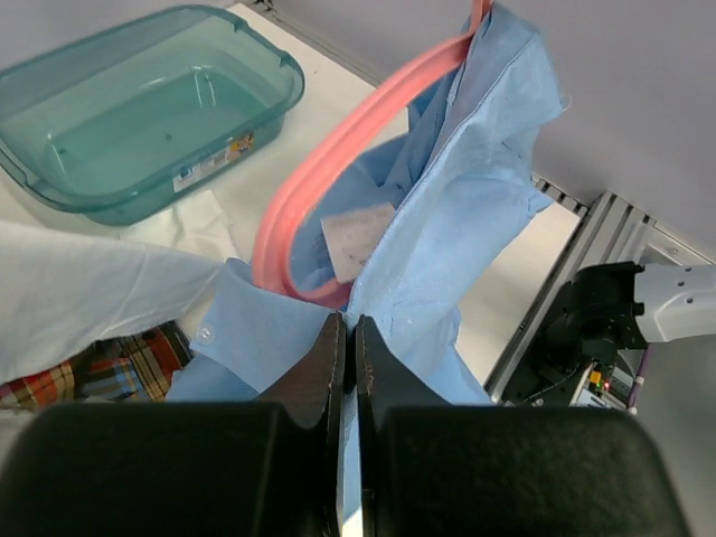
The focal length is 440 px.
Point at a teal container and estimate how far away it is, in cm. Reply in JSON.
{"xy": [125, 118], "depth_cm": 61.8}
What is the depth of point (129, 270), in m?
0.32
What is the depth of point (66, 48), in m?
0.56
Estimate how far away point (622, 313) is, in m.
0.41
